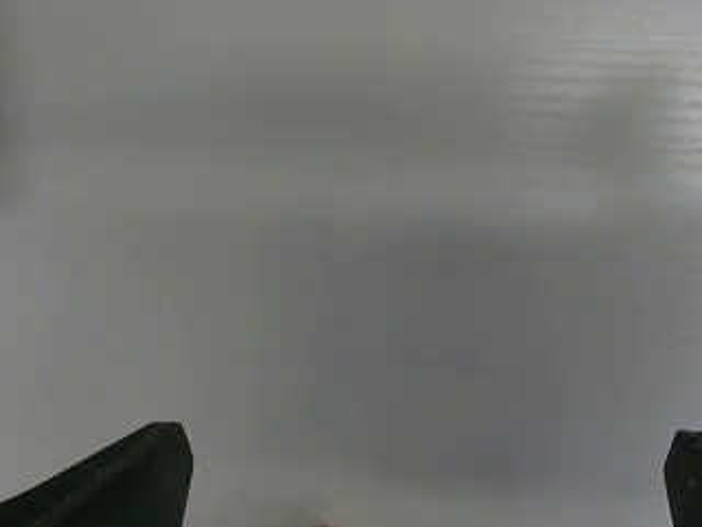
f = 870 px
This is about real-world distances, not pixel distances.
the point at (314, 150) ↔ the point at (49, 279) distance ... 0.116 m
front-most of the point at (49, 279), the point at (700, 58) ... the point at (700, 58)
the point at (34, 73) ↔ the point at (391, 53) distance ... 0.131 m
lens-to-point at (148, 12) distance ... 0.305 m
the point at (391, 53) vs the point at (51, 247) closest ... the point at (391, 53)
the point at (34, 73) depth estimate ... 0.321 m
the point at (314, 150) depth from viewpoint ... 0.294 m
